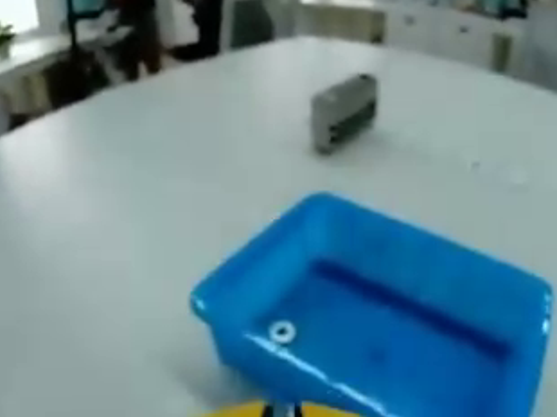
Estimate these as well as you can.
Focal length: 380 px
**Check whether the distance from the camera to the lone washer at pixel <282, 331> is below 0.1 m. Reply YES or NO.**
NO.

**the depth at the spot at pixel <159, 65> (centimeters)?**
246.4 cm.

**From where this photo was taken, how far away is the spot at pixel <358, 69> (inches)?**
29.3 in.

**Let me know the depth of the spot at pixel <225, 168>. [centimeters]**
40.2 cm.

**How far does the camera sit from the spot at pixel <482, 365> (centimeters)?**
19.1 cm.

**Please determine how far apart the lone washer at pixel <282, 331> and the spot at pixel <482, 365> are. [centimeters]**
12.6 cm.

